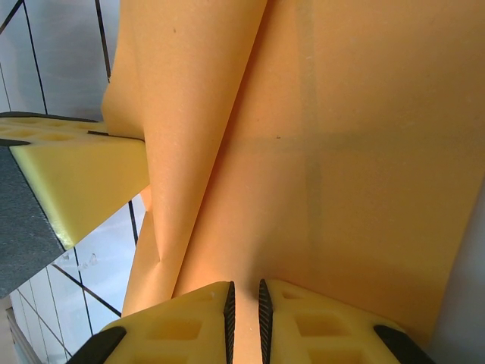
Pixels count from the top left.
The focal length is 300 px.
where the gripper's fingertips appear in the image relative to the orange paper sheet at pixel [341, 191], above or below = below
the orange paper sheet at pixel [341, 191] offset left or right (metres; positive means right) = +0.02
